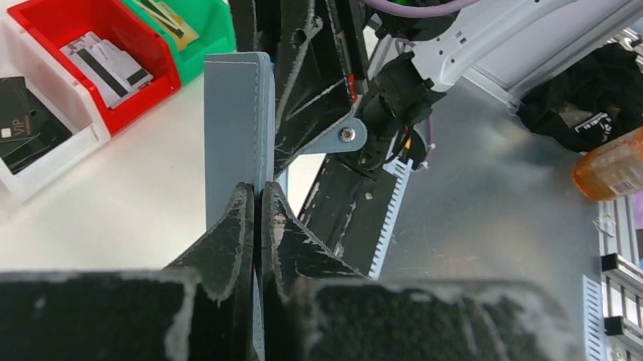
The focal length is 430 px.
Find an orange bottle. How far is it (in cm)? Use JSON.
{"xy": [636, 162], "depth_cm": 71.9}
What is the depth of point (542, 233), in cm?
71.8
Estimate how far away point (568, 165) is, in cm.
83.6
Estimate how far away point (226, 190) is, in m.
0.148
